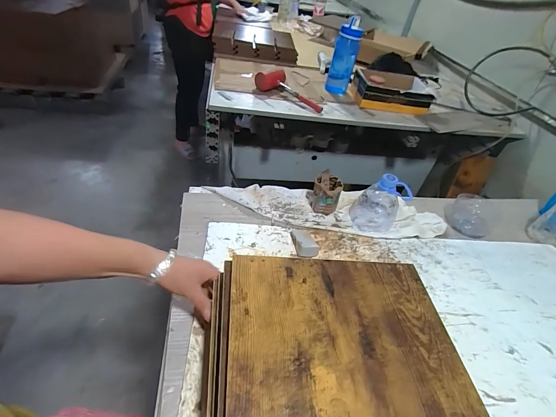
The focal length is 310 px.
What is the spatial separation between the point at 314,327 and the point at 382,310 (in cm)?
10.0

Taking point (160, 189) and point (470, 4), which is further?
point (160, 189)

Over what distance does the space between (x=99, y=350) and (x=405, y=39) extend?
255.5 cm

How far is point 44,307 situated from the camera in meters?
1.391

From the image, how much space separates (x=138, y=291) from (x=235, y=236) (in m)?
1.121

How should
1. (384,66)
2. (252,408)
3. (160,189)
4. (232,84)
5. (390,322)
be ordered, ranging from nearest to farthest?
1. (252,408)
2. (390,322)
3. (232,84)
4. (384,66)
5. (160,189)

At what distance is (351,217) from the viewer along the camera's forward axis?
2.401 feet

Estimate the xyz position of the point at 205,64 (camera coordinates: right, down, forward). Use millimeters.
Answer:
(-555, -1109, 2370)

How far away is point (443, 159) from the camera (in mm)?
1858

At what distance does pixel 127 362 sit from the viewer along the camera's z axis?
1273mm

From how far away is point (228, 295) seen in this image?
38.7cm

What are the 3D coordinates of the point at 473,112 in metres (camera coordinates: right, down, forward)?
(0.914, -0.446, 1.455)

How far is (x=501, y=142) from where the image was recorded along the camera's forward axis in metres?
1.428

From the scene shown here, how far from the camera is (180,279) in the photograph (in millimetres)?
427

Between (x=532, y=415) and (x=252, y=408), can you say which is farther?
(x=532, y=415)

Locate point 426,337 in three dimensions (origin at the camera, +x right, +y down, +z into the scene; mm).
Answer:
(185, 161, 382)

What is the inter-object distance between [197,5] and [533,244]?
7.192 feet

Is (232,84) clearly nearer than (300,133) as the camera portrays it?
Yes

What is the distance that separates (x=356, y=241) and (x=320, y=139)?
1.084 m

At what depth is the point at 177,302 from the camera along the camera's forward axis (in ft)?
1.637

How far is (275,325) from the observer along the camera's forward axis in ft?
1.184

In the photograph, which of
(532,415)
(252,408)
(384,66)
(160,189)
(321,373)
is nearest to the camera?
(252,408)

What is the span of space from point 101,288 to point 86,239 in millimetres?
1334
